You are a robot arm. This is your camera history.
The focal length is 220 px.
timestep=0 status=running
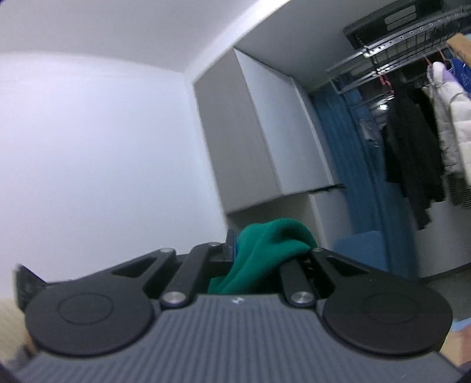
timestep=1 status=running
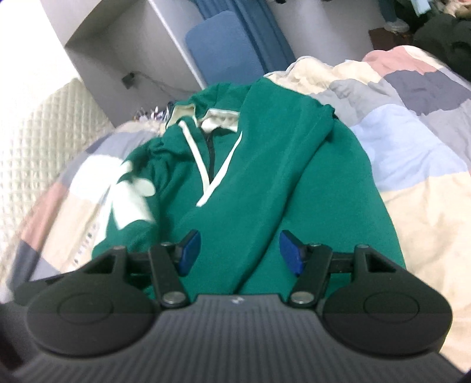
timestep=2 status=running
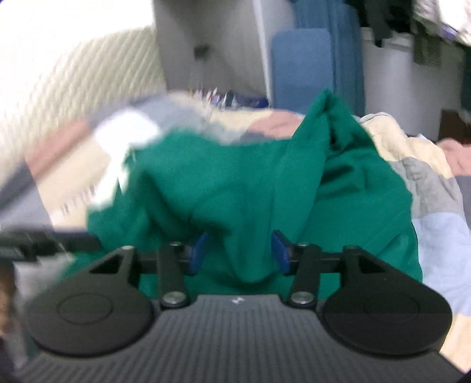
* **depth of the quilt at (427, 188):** 0.9 feet
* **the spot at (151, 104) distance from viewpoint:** 2.3 feet
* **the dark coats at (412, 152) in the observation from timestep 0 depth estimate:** 3.0 feet
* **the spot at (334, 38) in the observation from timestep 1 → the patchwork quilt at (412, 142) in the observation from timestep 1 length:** 7.4 feet
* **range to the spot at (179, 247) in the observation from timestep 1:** 0.3 feet
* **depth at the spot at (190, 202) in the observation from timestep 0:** 4.9 feet
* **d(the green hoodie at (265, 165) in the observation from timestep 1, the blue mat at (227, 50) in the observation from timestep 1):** 3.8 feet
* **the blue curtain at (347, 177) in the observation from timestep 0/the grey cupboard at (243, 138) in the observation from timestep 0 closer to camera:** The grey cupboard
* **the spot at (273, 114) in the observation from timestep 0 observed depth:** 4.7 feet
